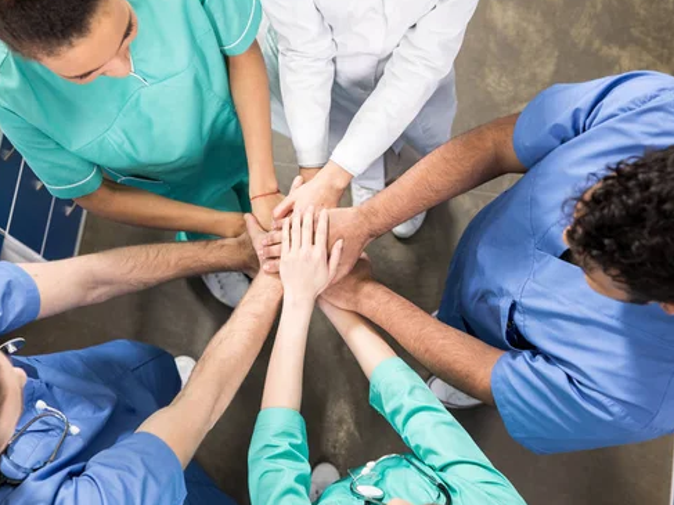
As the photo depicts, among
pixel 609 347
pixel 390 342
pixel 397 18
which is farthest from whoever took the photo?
pixel 390 342

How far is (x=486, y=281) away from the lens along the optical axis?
1417 millimetres

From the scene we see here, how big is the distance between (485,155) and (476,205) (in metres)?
1.02

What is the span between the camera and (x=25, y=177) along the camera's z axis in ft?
6.07

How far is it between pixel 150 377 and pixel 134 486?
26.0 inches

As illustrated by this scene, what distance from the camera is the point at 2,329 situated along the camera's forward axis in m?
1.24

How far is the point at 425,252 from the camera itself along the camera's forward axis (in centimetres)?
241

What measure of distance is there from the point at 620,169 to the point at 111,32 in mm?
955

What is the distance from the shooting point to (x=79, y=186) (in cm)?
145

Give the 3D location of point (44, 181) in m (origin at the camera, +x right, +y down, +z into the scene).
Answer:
(-0.72, -0.17, 1.41)

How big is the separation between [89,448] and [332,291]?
0.75 m

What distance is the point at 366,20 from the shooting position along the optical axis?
4.56 feet

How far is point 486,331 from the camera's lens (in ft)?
5.08

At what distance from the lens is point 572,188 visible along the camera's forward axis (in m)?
1.22

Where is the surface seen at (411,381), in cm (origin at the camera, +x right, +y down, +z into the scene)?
(18, 31, 139)

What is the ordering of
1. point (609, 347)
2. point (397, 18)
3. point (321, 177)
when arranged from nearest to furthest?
point (609, 347) < point (397, 18) < point (321, 177)

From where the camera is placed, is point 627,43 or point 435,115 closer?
point 435,115

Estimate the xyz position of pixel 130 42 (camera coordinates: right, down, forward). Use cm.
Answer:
(-42, -43, 118)

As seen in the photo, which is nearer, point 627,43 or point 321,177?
point 321,177

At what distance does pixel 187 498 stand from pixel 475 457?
811 millimetres

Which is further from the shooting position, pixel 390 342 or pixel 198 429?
pixel 390 342

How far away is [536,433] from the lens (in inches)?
51.1

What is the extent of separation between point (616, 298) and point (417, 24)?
2.65 feet
